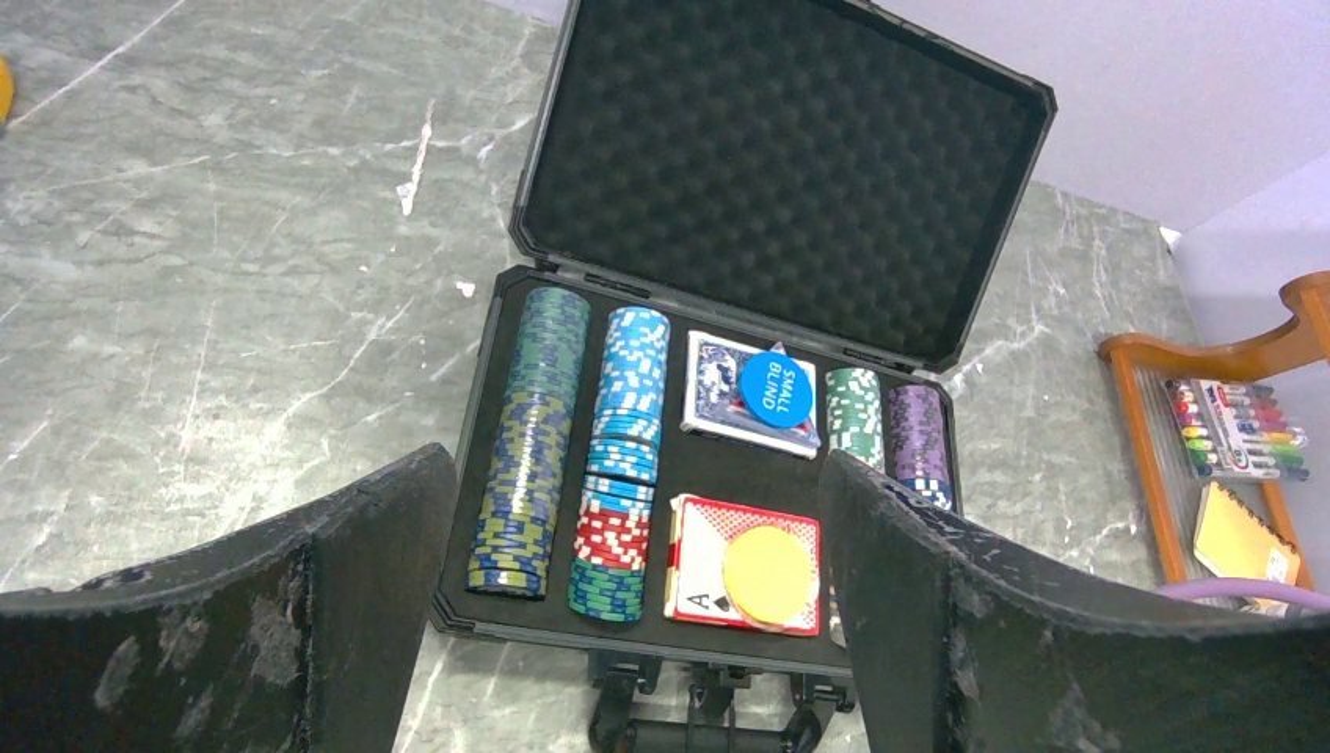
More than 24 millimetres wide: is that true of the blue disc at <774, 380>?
yep
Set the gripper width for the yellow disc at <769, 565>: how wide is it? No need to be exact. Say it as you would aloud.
fifty-one millimetres
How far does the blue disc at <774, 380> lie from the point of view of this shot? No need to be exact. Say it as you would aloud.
four hundred fourteen millimetres
